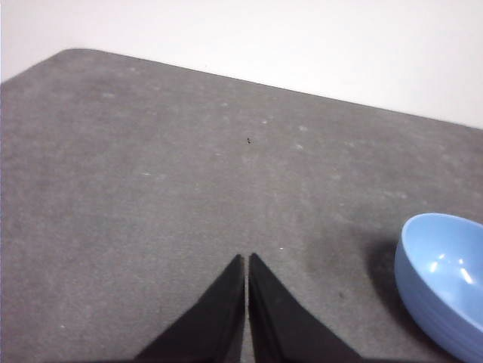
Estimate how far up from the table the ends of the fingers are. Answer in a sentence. The drop is 11.8 centimetres.
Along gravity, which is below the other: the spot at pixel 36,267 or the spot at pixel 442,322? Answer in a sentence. It's the spot at pixel 36,267.
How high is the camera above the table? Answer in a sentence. It's 20.8 centimetres up.
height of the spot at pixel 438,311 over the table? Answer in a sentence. Its height is 4.6 centimetres.
